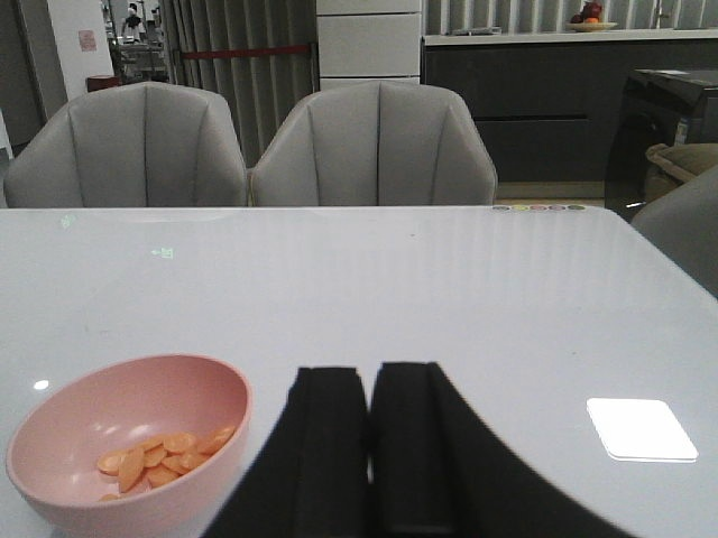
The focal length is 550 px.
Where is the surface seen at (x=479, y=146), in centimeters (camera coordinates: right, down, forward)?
(23.4, -20.7, 104.4)

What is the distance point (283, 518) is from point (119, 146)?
123.8cm

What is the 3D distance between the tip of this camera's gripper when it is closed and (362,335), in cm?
40.6

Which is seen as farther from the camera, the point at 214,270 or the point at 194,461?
the point at 214,270

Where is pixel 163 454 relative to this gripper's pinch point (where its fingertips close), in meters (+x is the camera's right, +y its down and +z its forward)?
(-0.127, 0.096, 0.241)

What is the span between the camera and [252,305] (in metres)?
0.585

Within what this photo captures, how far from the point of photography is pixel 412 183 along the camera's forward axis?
113.2cm

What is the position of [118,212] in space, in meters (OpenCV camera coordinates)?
(-0.384, -0.071, 0.899)

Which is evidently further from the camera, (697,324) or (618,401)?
(697,324)

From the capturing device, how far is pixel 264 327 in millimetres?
539

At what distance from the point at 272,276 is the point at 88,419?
31.3 cm

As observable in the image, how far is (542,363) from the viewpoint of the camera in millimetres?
472

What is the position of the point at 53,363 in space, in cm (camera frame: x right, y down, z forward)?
(-26.8, 9.5, 49.3)

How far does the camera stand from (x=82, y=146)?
1156 millimetres

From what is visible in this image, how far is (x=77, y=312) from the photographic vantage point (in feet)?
1.916

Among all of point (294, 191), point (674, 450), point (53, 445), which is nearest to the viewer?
point (53, 445)

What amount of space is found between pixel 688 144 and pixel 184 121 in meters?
1.366

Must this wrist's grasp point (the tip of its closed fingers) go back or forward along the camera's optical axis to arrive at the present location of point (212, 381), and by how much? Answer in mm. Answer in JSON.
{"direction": "forward", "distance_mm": 265}

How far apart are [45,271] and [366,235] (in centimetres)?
40.7

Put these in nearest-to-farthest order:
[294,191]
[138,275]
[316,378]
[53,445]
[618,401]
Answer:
[316,378] < [53,445] < [618,401] < [138,275] < [294,191]

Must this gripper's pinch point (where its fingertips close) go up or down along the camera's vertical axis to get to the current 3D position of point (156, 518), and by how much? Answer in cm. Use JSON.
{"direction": "down", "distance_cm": 10.0}

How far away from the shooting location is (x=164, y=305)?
59.2cm

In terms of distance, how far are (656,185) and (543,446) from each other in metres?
1.426

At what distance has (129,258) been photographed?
72.0cm

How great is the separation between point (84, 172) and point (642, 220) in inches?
41.18

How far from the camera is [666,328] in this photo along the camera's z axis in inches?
20.49

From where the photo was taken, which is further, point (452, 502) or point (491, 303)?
point (491, 303)
